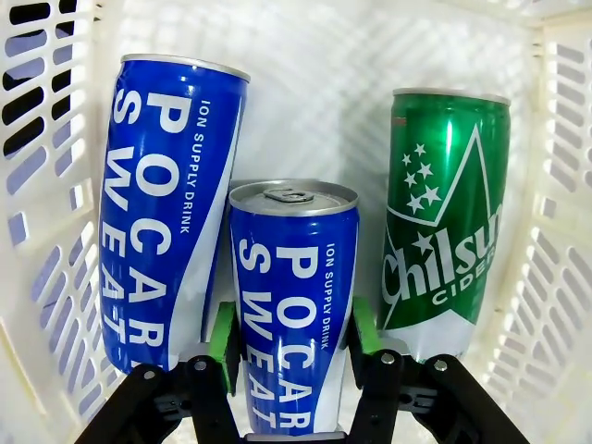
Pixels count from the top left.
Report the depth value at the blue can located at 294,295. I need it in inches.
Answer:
4.5
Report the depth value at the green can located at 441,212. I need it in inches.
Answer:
4.6
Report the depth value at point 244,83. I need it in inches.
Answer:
4.4
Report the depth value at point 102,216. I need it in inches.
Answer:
4.4
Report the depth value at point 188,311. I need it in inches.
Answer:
4.8
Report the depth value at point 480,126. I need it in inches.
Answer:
4.1
